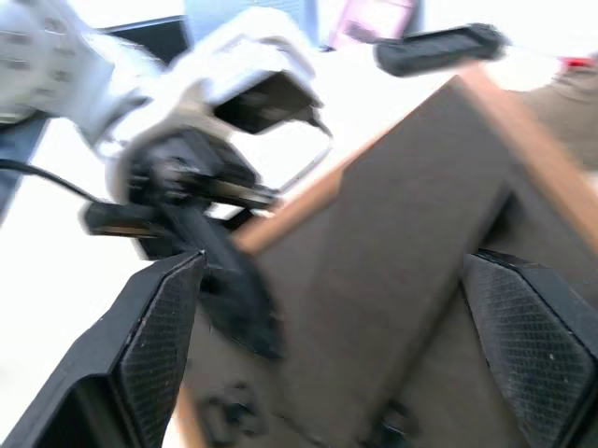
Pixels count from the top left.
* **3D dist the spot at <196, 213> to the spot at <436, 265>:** 0.090m
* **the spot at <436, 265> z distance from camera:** 0.103m
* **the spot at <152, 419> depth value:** 0.068m
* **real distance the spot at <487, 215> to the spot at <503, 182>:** 0.010m
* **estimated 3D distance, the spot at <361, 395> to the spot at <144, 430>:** 0.066m
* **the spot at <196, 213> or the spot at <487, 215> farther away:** the spot at <196, 213>
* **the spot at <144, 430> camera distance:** 0.064m
